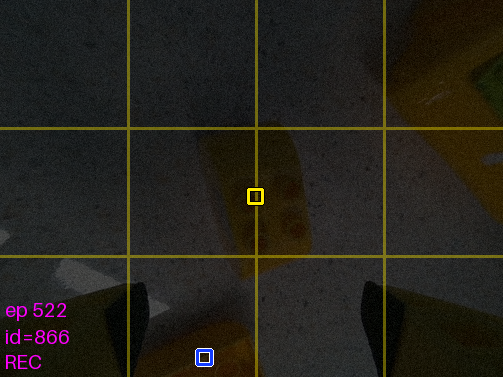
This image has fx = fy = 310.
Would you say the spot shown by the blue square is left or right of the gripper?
left
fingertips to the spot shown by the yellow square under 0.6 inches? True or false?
false
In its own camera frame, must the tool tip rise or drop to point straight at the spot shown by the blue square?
down
